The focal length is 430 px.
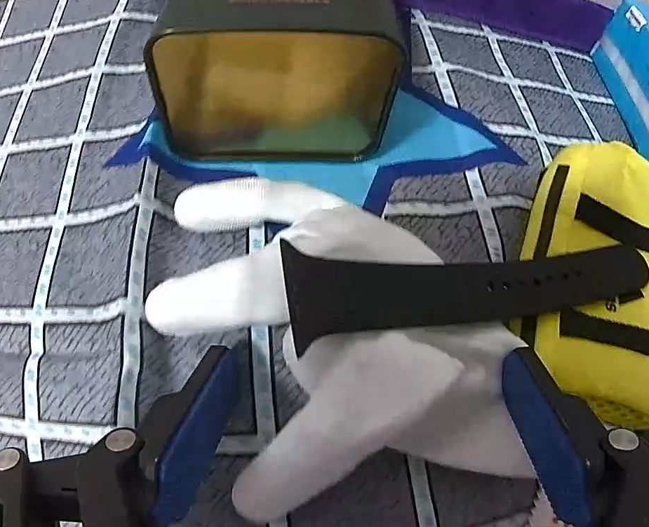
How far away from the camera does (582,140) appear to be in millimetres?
183

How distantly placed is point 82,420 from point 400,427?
9.3 centimetres

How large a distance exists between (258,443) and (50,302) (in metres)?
0.08

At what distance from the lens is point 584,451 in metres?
0.07

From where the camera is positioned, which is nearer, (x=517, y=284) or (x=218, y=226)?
(x=517, y=284)

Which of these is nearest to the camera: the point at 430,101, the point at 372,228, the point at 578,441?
the point at 578,441

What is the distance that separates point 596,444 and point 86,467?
97 millimetres

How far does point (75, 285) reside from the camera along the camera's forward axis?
130 millimetres

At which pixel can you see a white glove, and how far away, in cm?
(378, 384), 10.1 cm

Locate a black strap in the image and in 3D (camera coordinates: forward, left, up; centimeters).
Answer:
(463, 293), at (11.3, -3.8, -0.8)

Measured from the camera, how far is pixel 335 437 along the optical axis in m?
0.10

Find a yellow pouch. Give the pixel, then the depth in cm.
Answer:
[597,370], 10.6 cm

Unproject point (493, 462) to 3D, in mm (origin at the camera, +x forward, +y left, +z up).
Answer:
(108, -47, -58)

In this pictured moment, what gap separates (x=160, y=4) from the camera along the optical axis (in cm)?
19.0

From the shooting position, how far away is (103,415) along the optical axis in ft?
0.36

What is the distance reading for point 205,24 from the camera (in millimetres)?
106

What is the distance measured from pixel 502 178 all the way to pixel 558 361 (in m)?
0.09

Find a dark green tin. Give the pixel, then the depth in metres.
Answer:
(273,48), 0.113 metres

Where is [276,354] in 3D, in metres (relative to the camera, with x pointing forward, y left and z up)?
(0.128, 0.015, -0.027)

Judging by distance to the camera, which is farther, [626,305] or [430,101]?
[430,101]

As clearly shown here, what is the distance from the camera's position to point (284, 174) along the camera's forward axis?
0.16 metres
